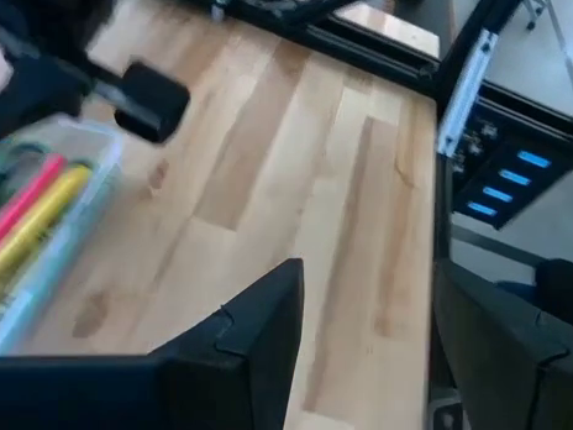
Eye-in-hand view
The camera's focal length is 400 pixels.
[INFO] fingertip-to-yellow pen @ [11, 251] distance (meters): 0.27
